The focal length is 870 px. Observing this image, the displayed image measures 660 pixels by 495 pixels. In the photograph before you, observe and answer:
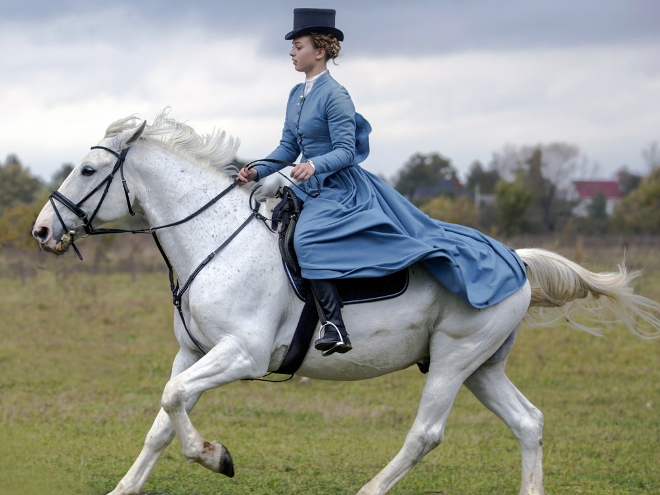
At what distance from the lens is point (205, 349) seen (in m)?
5.70

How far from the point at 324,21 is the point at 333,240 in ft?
4.97

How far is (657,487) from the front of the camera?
7.47m

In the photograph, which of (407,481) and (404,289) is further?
(407,481)

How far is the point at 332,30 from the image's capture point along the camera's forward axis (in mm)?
5928

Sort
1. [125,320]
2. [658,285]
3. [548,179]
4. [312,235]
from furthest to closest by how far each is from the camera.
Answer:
1. [548,179]
2. [658,285]
3. [125,320]
4. [312,235]

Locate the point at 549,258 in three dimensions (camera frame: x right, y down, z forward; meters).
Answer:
(1.70, 0.09, 6.74)

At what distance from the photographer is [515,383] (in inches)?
496

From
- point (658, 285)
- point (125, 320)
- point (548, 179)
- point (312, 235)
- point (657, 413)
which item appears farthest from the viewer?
point (548, 179)

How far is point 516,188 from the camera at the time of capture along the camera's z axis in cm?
4313

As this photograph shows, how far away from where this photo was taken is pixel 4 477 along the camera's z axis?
21.0ft

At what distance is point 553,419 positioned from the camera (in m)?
10.5

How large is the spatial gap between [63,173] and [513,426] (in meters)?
23.2

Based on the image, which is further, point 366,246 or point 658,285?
point 658,285

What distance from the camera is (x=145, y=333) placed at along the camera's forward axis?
1528 cm

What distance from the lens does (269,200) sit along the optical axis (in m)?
5.97

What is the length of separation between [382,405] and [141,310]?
7362 millimetres

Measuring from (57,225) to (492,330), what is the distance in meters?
3.01

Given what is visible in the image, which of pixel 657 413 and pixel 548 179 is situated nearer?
pixel 657 413

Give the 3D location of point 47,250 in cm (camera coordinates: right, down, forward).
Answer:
(-179, 2, 549)

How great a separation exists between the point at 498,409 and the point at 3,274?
14630 millimetres

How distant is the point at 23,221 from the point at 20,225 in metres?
0.16

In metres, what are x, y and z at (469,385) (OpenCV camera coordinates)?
(1.06, 1.04, 6.60)
